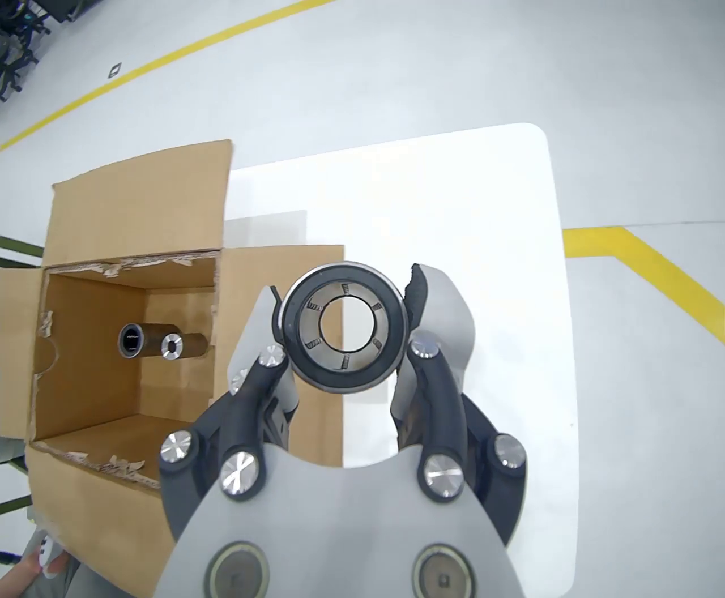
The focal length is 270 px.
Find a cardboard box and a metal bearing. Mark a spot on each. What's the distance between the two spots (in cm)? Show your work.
Cardboard box: at (134, 243), depth ≈ 28.7 cm
Metal bearing: at (323, 366), depth ≈ 10.2 cm
Difference across the image ≈ 23.9 cm
Depth difference = 28.7 − 10.2 = 18.5 cm
Total distance = √(difference across the image² + depth difference²) = √(23.9² + 18.5²) = 30.2 cm
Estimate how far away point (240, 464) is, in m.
0.06
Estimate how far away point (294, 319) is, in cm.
10.1
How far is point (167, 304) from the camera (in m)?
0.46
